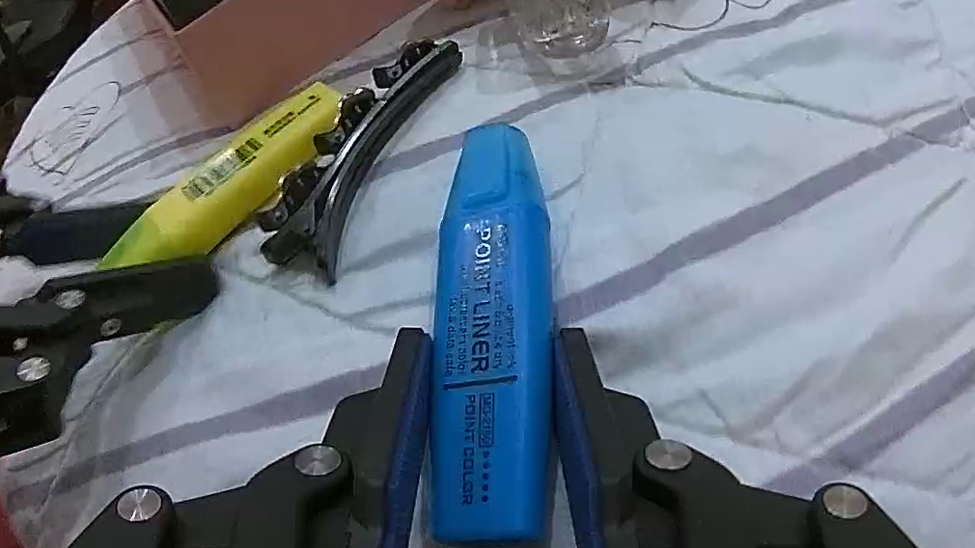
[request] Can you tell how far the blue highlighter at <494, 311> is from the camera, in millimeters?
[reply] 115 millimeters.
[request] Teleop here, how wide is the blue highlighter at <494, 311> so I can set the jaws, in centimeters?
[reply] 2.4 centimeters.
